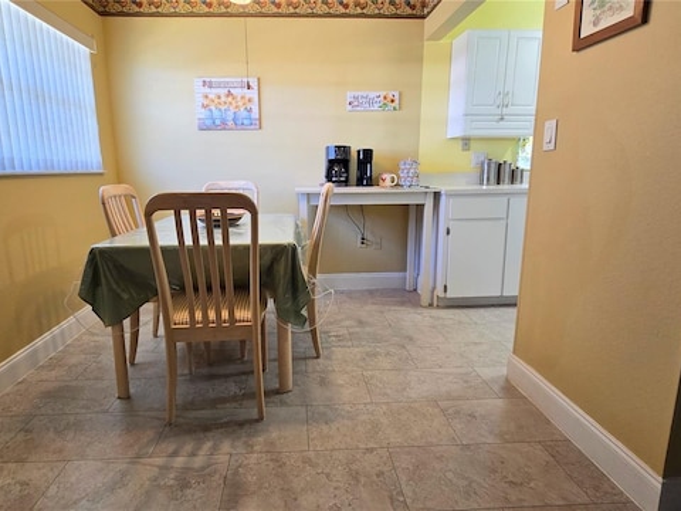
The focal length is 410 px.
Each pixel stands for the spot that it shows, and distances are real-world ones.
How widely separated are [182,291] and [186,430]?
0.58m

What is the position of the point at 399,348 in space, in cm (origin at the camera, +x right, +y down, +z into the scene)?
(33, 54, 245)

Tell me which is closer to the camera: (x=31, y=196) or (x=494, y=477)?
(x=494, y=477)

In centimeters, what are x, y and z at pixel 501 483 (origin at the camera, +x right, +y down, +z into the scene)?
(52, 75, 141)

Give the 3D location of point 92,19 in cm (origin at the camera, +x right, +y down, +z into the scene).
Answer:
(-180, -172, 286)

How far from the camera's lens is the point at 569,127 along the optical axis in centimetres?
165

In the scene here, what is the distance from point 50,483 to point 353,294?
2.52 m

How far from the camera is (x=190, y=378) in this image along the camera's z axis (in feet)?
6.71

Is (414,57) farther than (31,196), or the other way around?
(414,57)

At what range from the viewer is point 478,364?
228 cm

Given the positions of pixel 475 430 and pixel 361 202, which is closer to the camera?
pixel 475 430

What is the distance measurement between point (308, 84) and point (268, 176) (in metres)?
0.81

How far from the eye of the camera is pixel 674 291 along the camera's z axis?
1.22 m

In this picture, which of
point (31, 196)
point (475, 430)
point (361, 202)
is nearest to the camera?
point (475, 430)

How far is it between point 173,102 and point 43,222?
1475 mm

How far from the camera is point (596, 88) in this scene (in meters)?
1.50

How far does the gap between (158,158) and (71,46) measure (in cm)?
94

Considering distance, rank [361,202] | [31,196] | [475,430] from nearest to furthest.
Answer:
[475,430] < [31,196] < [361,202]

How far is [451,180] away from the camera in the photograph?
3.59 m

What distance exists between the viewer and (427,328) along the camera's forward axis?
109 inches

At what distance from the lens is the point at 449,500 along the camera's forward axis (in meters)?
1.32

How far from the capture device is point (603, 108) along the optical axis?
1471 millimetres

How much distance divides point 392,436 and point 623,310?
91 cm
